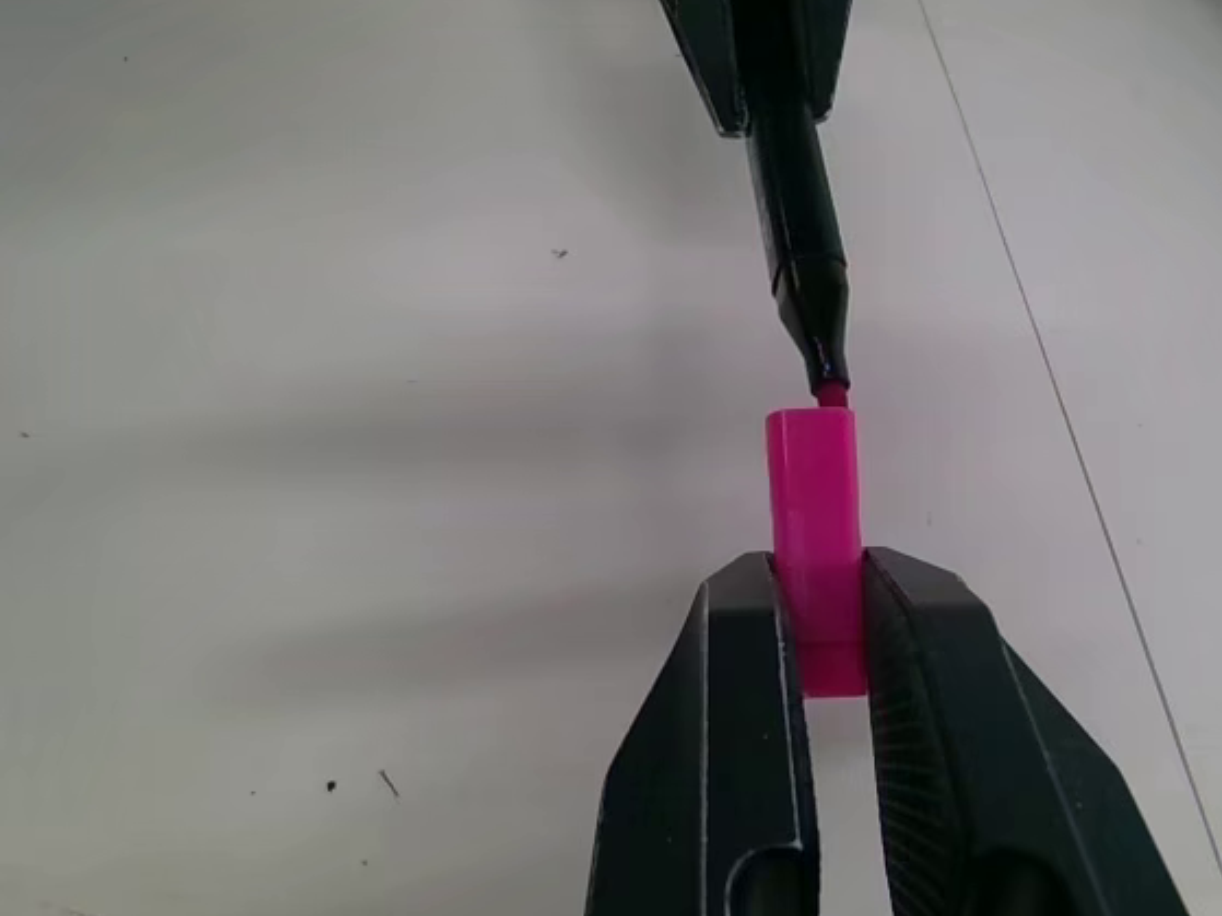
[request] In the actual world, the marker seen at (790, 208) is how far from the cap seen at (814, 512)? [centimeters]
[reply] Roughly 6.2 cm.
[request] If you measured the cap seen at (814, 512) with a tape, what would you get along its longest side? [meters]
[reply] Roughly 0.033 m.
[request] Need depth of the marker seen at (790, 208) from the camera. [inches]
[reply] Roughly 5.4 in.
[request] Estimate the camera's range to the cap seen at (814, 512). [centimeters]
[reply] Roughly 9.8 cm.
